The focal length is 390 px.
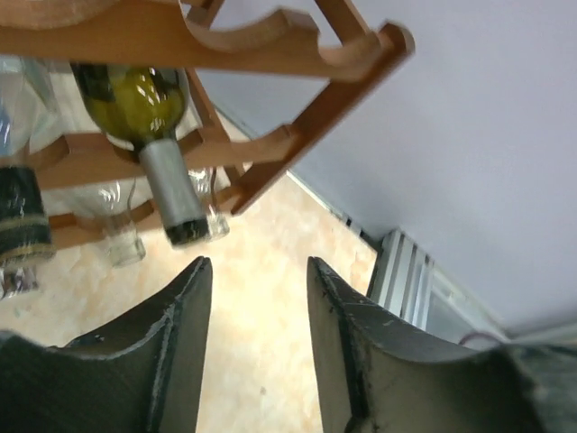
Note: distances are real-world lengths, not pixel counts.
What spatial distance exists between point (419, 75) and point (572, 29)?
0.509 feet

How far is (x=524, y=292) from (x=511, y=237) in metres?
0.117

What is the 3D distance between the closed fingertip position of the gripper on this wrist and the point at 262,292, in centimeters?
30.3

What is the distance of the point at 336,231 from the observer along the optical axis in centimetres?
57.4

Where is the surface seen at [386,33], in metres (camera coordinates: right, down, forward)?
(0.076, -0.143, 0.310)

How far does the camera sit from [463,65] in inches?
19.18

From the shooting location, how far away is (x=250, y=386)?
1.253ft

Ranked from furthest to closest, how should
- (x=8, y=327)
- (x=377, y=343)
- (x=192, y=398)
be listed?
(x=8, y=327)
(x=192, y=398)
(x=377, y=343)

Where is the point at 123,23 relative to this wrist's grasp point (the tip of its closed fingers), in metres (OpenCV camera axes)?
(-0.058, -0.100, 0.008)

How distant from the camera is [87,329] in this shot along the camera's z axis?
317 millimetres

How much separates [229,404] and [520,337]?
56.9cm

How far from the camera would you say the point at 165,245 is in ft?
1.306

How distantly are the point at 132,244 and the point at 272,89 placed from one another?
34.6cm

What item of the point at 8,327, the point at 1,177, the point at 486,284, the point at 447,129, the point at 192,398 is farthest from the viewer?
the point at 486,284

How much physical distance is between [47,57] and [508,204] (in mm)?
597

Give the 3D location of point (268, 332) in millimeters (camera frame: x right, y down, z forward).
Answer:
(-23, 126, 424)

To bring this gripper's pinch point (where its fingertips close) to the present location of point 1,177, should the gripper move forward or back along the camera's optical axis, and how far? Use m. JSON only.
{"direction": "forward", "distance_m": 0.038}

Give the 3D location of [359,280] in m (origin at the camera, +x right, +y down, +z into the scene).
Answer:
(0.097, 0.090, 0.552)

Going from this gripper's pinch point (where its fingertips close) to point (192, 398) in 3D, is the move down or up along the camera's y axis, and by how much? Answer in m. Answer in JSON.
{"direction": "down", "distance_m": 0.025}

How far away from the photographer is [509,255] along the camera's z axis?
2.071 feet

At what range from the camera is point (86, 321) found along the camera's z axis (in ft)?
1.047

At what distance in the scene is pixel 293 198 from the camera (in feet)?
1.806

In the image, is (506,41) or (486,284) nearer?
(506,41)

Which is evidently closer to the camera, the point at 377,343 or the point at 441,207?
the point at 377,343

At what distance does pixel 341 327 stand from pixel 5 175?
0.193 metres

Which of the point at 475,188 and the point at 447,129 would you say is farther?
the point at 475,188

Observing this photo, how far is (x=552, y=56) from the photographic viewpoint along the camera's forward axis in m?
0.454
